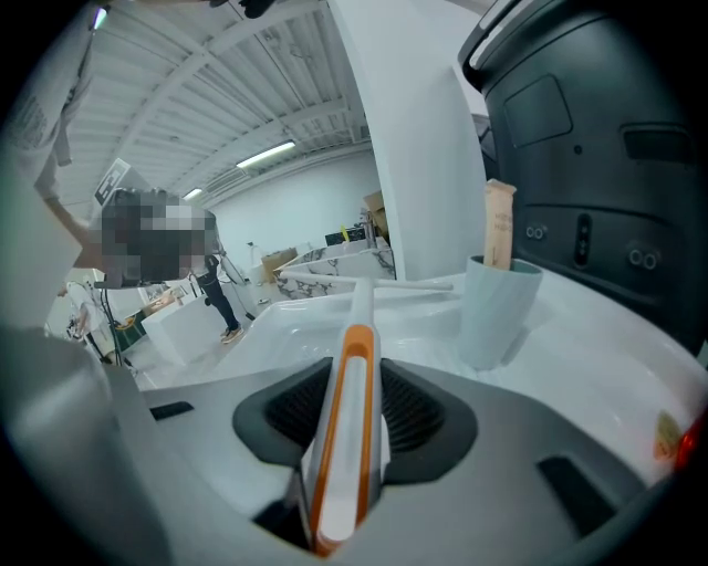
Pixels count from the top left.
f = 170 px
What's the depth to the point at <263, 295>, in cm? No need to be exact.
310
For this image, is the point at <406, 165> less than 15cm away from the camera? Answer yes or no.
No.
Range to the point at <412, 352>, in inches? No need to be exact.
8
